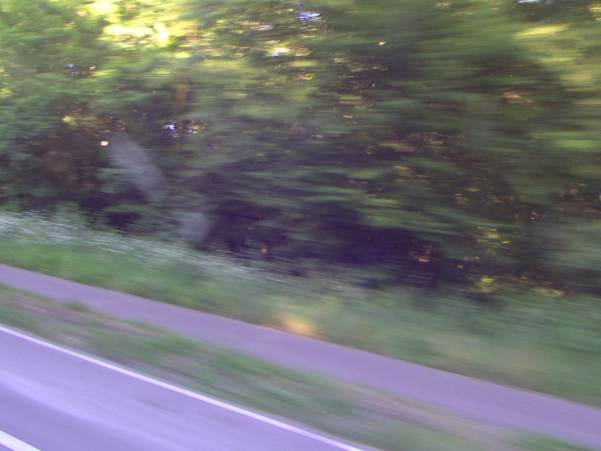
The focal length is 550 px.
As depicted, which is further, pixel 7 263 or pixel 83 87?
pixel 83 87

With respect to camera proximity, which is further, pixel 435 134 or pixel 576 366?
pixel 435 134

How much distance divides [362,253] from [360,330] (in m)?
2.76

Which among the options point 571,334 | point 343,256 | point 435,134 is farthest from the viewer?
point 343,256

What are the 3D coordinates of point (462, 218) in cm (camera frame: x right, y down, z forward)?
(259, -10, 905)

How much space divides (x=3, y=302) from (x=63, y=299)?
116cm

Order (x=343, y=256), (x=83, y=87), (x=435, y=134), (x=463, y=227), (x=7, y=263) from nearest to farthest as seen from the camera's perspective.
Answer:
(x=435, y=134) < (x=463, y=227) < (x=343, y=256) < (x=7, y=263) < (x=83, y=87)

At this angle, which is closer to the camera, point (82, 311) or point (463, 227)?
point (82, 311)

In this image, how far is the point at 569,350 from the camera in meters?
8.15

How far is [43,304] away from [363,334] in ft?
17.2

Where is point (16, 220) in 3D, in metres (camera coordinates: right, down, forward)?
(-8.57, -0.16, 15.81)

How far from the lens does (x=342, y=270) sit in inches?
444

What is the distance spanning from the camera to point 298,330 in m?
9.08

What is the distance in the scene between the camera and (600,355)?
7.95 meters

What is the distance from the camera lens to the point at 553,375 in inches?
297

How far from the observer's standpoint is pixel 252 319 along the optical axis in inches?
373

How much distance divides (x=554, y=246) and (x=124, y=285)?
8.00 m

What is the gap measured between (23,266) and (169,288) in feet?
13.7

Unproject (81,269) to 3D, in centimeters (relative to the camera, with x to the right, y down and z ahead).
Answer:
(-476, 92, 1150)

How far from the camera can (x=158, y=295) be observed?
1044cm

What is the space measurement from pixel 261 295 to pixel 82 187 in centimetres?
1157

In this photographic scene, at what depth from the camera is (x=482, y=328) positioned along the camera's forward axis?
365 inches

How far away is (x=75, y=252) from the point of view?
497 inches
